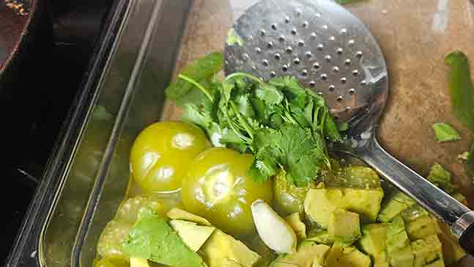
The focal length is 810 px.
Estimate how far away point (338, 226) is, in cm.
42.9
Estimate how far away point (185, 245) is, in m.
0.418
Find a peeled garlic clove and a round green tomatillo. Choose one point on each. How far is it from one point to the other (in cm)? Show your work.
Peeled garlic clove: at (272, 228), depth ≈ 42.9 cm
Round green tomatillo: at (223, 190), depth ≈ 43.9 cm
Gap across the image ≈ 3.4 cm
Depth gap = 43.9 - 42.9 = 1.0 cm
Straight-line distance = √(gap across the image² + depth gap²) = √(3.4² + 1.0²) = 3.5 cm
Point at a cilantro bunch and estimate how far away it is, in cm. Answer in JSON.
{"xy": [258, 118], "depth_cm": 46.5}
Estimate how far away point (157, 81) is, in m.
0.523
